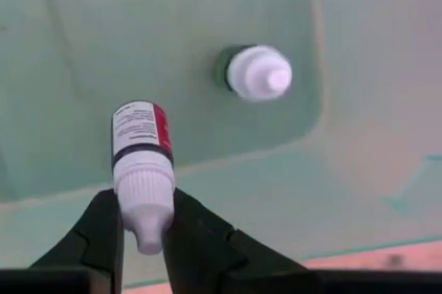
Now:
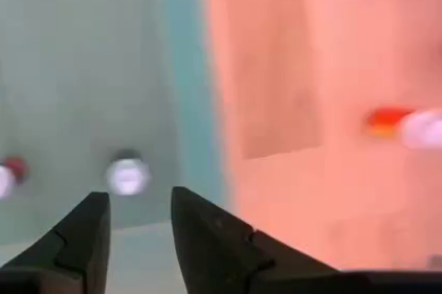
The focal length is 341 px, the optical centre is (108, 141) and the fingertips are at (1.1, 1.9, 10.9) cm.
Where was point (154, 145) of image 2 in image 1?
[279, 37]
